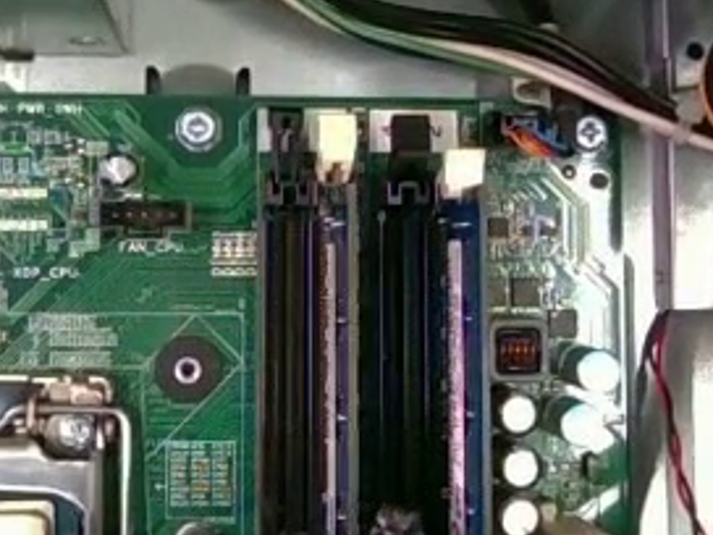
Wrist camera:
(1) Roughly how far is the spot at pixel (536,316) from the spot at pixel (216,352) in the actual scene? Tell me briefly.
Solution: Estimated: 0.059 m.
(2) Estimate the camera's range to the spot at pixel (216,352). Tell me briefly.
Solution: 0.188 m from the camera.
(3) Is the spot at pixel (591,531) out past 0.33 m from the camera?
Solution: no
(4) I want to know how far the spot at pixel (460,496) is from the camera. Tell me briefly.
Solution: Around 0.172 m.
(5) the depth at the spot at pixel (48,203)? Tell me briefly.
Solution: Around 0.184 m.
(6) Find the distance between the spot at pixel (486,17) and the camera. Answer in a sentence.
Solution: That's 0.193 m.
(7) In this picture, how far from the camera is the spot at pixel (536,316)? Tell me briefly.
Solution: 0.195 m.
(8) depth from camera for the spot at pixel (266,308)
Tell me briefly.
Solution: About 0.171 m.
